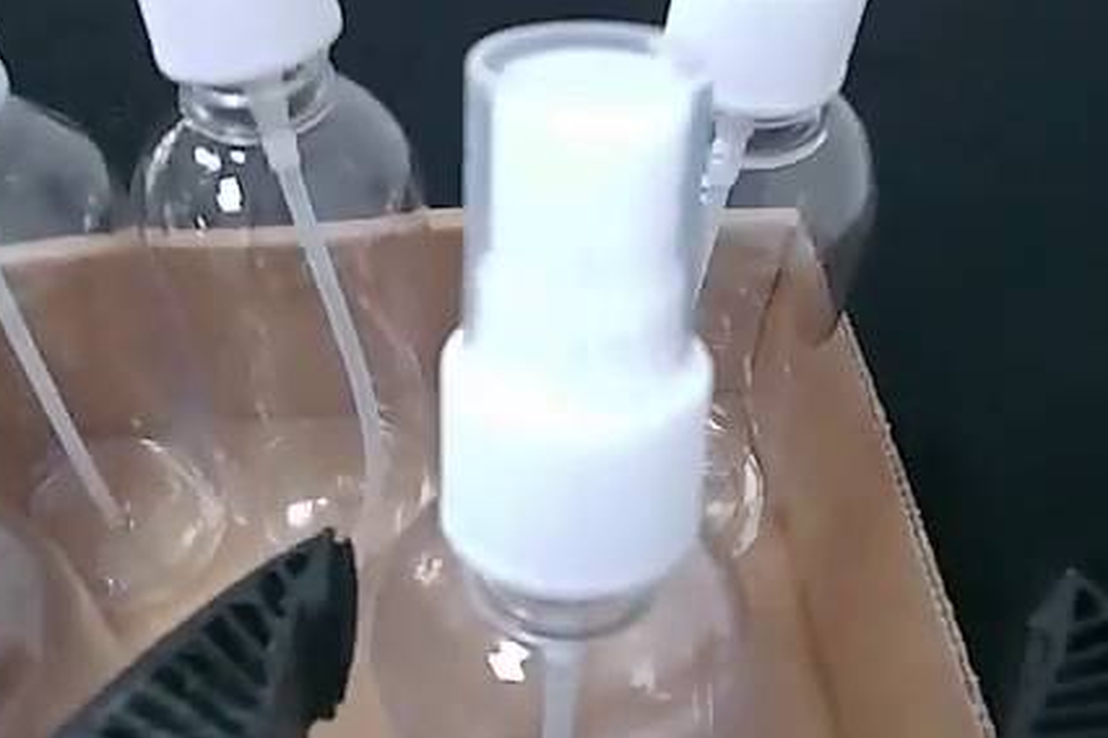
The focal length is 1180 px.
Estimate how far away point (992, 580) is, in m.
0.22
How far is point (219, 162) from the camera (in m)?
0.16
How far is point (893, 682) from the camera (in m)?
0.19
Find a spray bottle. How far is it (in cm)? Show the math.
Location: (282, 172)
Edges: (135, 204), (391, 115)
Span in pixels = sqrt((391 - 135)^2 + (204 - 115)^2) = 271 px
Physical span: about 3.9 cm
Depth = focal length * physical span / span in pixels = 1180 * 3.9 / 271 = 17.0 cm
